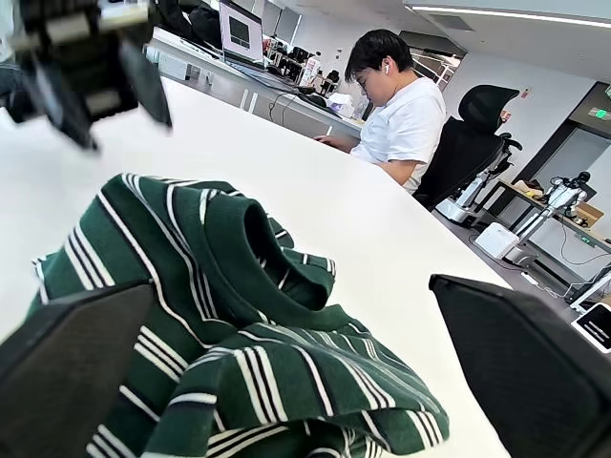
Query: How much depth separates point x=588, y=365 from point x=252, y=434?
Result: 0.081 m
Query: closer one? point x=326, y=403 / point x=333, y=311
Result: point x=326, y=403
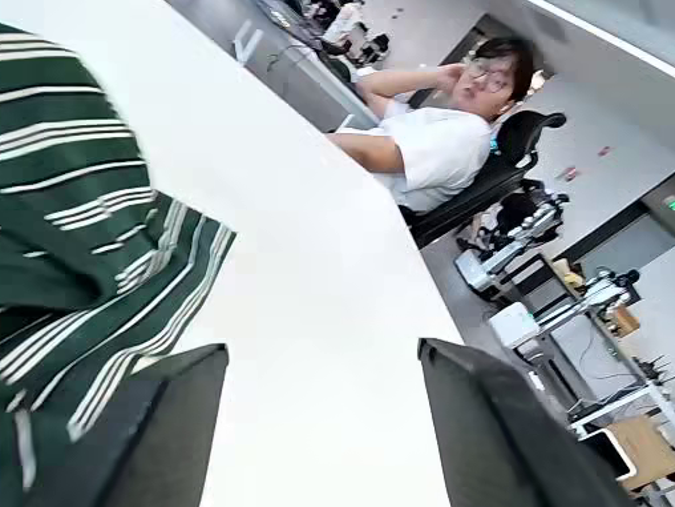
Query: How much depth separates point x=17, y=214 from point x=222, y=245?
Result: 0.127 m
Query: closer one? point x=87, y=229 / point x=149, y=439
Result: point x=149, y=439
